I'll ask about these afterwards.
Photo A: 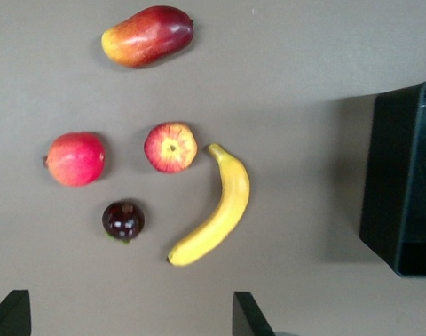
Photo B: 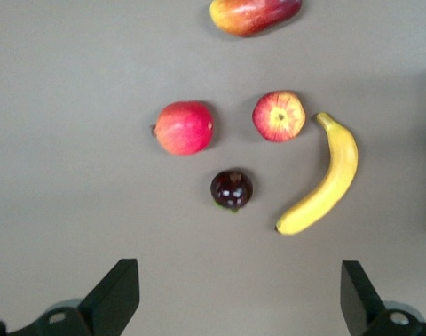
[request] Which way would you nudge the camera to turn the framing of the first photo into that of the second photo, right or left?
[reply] Left
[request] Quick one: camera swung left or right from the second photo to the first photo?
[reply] Right
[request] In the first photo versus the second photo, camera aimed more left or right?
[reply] Right
